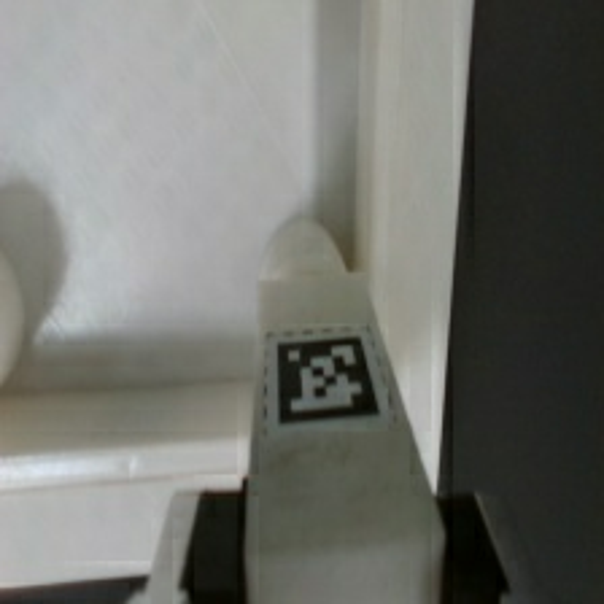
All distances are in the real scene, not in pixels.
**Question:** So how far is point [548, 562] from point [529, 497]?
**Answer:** Roughly 0.024 m.

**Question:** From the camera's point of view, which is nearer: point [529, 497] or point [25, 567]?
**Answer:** Point [25, 567].

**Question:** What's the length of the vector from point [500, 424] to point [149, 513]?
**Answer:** Roughly 0.139 m.

